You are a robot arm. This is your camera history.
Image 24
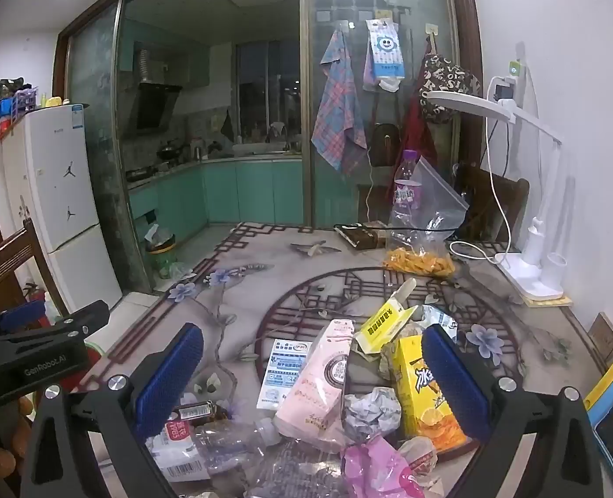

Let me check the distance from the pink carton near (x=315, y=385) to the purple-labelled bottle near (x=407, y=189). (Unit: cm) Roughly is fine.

46

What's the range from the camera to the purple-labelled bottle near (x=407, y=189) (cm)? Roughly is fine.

55

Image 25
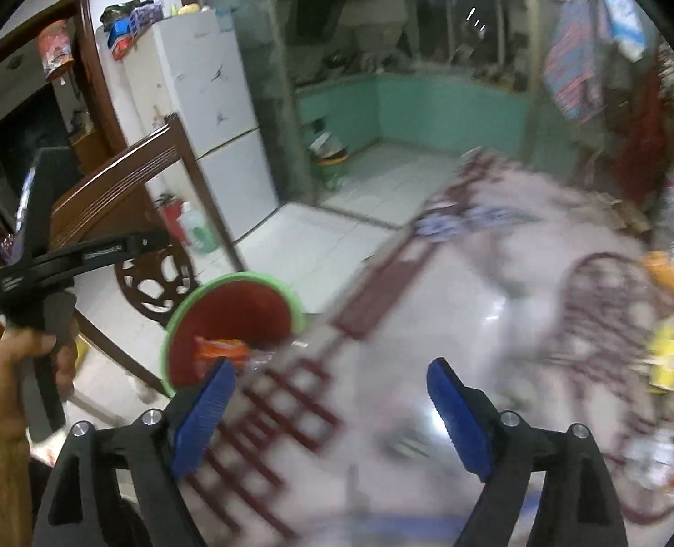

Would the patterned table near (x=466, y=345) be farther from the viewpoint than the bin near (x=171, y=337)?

no

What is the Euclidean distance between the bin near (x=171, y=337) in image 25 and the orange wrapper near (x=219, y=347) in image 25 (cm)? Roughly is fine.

10

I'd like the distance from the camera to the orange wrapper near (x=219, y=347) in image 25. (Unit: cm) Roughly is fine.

47

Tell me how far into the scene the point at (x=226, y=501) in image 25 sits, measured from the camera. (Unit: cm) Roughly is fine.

16

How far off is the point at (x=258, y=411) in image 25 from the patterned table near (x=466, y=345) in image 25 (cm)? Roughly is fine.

21

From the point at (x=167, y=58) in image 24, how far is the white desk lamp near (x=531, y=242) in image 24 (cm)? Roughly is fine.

367

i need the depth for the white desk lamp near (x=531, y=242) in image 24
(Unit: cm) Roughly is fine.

50

